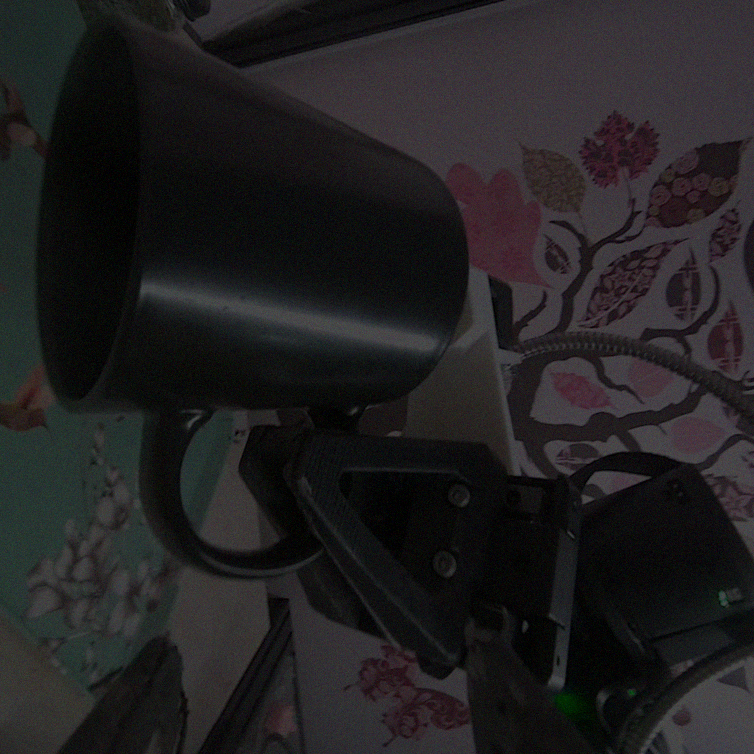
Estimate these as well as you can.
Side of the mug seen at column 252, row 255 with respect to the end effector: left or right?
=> Left
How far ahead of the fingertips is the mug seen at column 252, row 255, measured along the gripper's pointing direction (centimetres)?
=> Roughly 4 cm
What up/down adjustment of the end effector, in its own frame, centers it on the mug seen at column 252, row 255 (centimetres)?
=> Up: 6 cm
